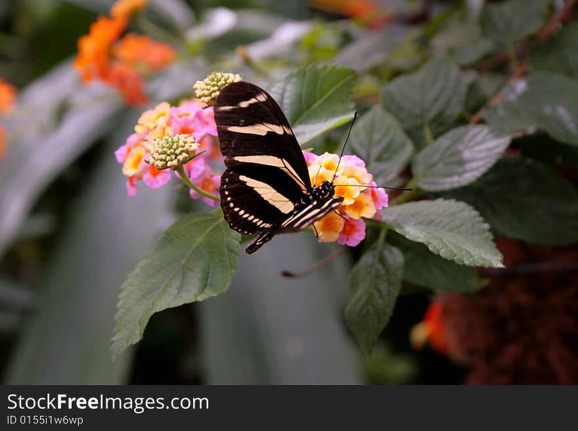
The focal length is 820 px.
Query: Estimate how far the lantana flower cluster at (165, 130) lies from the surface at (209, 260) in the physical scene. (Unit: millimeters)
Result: Looks like 36 millimeters.
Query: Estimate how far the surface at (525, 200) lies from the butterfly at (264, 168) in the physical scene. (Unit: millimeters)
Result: Looks like 100 millimeters.
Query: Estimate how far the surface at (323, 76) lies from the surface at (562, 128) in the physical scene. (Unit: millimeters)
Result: Looks like 81 millimeters.
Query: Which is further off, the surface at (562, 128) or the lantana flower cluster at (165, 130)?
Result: The surface at (562, 128) lies farther out.
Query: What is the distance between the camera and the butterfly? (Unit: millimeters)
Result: Depth: 201 millimeters.
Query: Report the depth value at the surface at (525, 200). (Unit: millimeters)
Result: The surface at (525, 200) sits about 260 millimeters away.
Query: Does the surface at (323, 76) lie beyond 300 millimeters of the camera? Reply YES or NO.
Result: NO
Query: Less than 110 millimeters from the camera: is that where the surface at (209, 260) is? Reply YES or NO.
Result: NO
